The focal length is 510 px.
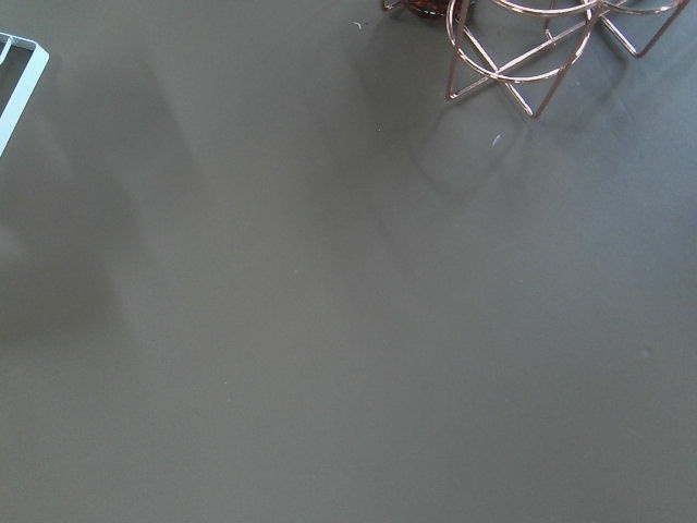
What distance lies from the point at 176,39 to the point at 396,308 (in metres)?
0.268

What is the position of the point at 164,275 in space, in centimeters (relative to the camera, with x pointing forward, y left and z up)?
(34.8, 12.7, -0.7)

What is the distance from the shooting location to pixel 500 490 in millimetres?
303

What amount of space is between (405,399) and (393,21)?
27.5 cm

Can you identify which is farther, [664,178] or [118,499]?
[664,178]

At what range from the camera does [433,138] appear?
1.171 feet

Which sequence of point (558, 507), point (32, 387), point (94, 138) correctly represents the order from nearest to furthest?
1. point (558, 507)
2. point (32, 387)
3. point (94, 138)

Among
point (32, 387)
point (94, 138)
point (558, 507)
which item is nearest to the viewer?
point (558, 507)

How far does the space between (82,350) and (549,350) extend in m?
0.307

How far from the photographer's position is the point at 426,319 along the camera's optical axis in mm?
329

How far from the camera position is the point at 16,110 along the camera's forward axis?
0.381 meters

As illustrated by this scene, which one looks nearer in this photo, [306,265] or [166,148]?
[306,265]

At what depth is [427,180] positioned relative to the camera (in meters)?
0.350

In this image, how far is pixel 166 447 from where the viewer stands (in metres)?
0.322

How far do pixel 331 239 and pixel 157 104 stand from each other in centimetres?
17.1

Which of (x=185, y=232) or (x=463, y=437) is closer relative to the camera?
(x=463, y=437)

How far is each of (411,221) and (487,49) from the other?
0.469ft

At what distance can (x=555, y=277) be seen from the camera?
12.94 inches

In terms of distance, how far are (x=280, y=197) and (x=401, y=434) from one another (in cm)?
17.7

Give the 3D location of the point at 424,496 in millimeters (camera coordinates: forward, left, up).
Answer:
(305, -45, -140)

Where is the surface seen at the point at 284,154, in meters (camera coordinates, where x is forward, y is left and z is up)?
(0.363, 0.046, 0.079)

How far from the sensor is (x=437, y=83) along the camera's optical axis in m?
0.367

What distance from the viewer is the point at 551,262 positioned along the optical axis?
13.03 inches
